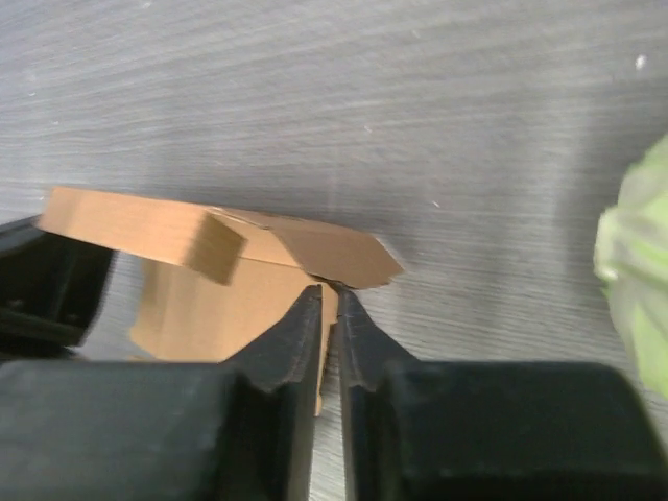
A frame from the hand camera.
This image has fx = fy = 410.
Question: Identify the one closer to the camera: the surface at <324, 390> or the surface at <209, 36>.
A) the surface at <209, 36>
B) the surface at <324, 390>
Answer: B

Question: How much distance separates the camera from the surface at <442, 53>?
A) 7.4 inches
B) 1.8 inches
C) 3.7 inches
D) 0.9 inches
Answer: A

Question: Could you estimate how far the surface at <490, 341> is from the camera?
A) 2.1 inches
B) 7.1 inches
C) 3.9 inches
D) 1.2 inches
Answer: B

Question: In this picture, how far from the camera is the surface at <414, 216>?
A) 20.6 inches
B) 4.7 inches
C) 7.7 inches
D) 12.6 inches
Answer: C

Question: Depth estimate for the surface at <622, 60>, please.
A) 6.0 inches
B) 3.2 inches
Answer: A

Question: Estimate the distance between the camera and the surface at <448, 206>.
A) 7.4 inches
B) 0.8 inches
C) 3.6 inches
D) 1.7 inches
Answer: A

